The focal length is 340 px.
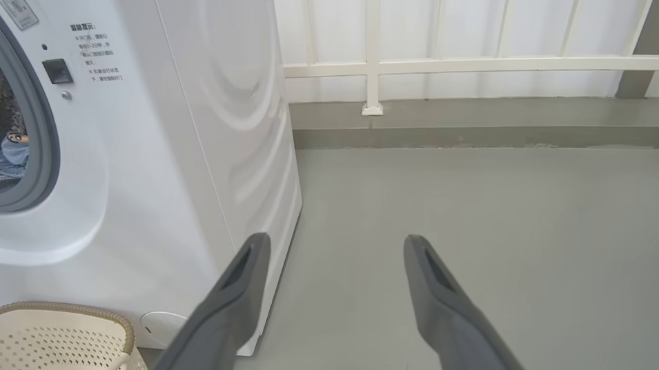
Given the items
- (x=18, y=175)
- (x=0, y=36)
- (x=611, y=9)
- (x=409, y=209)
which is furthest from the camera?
(x=611, y=9)

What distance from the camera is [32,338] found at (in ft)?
1.634

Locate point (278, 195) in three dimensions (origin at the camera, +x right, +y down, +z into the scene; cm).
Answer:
(-9.5, 2.0, 62.7)

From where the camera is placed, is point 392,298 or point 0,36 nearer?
point 0,36

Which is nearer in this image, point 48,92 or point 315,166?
point 48,92

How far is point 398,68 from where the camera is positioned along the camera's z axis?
1022mm

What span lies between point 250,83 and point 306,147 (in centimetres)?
61.8

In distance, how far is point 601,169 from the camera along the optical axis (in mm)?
889

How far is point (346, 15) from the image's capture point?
98.6 centimetres

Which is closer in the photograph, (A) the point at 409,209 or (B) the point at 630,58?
(A) the point at 409,209

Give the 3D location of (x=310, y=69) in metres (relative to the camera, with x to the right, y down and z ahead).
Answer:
(-0.055, -0.345, 1.011)

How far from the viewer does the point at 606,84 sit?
3.707ft

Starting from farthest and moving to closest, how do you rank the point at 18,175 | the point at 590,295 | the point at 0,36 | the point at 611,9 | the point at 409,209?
the point at 611,9 > the point at 409,209 > the point at 590,295 > the point at 18,175 > the point at 0,36

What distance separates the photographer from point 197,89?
0.347 metres

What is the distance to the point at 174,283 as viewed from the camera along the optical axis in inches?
16.44

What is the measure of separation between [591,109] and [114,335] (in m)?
1.377

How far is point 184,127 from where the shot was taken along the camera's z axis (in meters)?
0.327

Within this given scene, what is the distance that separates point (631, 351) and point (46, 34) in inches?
31.98

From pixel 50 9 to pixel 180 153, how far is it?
147 mm

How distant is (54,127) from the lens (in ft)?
1.085

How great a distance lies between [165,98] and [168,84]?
0.050 ft

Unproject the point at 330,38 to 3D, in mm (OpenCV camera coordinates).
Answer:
(3, -444, 1024)

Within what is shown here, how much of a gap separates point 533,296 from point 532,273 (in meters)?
0.059
